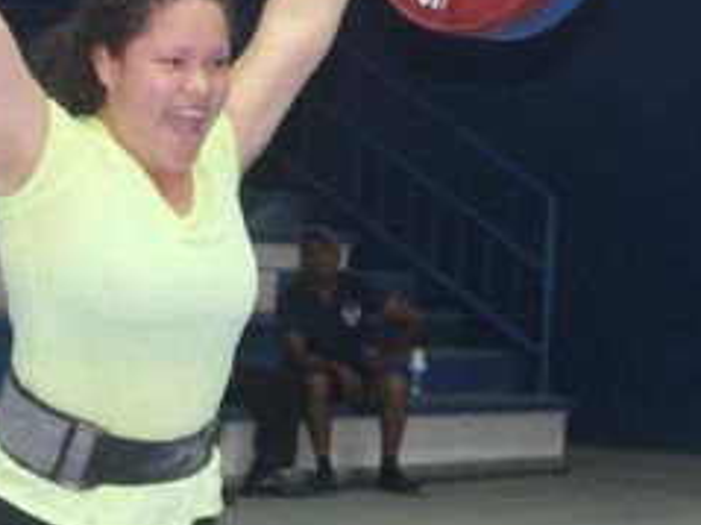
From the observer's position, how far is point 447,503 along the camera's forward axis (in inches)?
518

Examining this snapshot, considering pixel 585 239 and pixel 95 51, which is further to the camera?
pixel 585 239

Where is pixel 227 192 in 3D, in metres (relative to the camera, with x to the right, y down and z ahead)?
(-0.15, -0.08, 3.98)

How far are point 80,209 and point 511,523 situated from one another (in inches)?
346

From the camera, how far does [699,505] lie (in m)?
13.2

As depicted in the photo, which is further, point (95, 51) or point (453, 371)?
point (453, 371)

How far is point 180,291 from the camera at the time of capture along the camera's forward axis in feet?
12.5

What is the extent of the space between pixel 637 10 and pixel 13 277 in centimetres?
1182

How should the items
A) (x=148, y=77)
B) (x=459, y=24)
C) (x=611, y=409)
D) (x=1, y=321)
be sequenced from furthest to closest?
(x=611, y=409) → (x=1, y=321) → (x=459, y=24) → (x=148, y=77)

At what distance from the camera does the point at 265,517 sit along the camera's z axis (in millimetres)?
12313

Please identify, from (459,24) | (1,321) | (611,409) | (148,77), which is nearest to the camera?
(148,77)

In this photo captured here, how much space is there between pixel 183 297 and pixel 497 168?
12.1 meters

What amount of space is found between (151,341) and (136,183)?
0.61ft

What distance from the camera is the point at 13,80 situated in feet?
12.2

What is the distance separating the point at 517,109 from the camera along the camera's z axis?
15967 millimetres

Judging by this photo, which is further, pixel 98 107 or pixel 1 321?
pixel 1 321

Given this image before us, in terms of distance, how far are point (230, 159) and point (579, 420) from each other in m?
12.0

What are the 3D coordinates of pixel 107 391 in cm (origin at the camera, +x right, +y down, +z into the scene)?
(-28, 15, 380)

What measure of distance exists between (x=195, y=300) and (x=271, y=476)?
9.37 m

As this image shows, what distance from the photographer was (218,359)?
3892mm

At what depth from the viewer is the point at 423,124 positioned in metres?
16.2

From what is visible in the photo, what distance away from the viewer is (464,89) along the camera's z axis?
16.2 meters

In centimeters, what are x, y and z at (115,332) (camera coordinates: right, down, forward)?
(-27, 8, 379)
